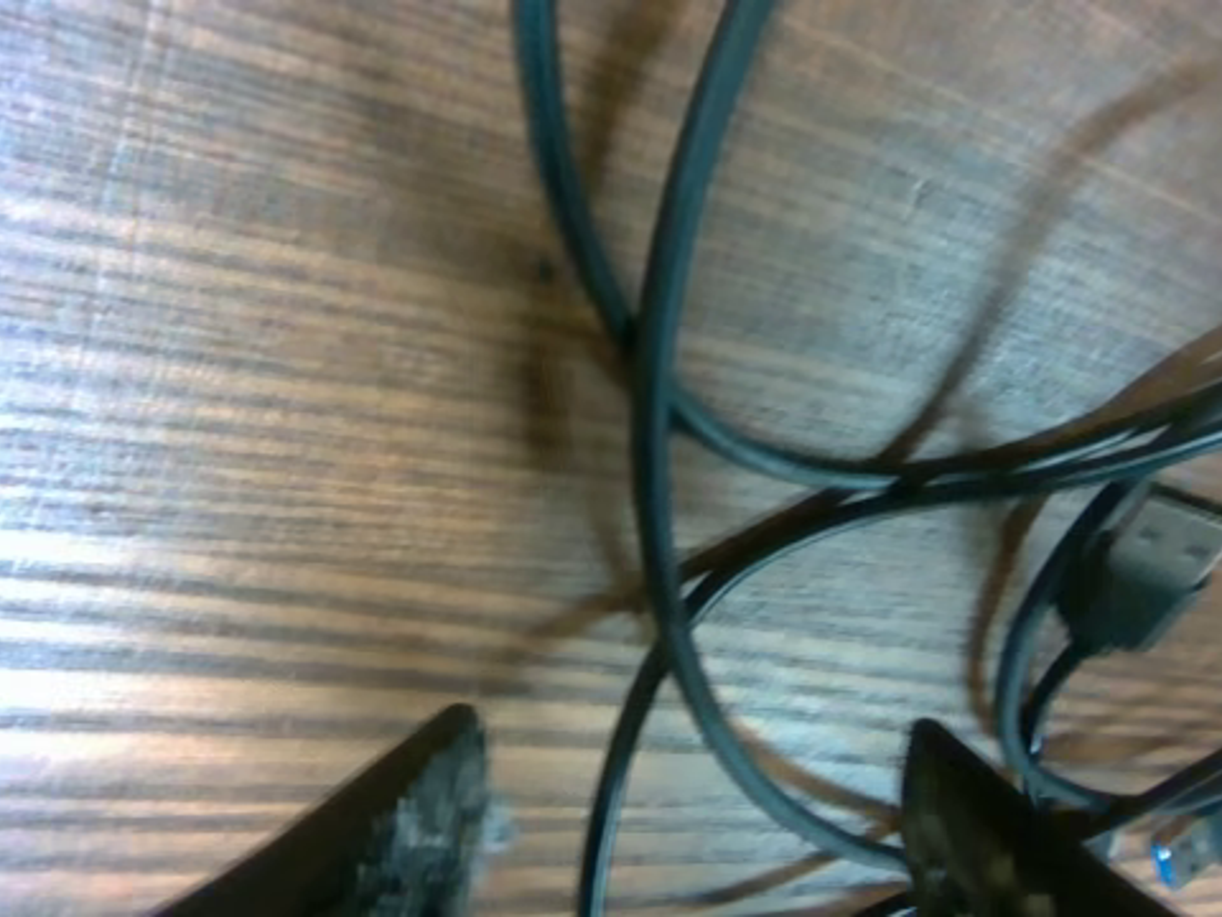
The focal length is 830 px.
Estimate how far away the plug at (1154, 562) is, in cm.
14.3
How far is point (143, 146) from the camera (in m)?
0.070
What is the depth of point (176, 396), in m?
0.079
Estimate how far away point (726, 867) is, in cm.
13.8
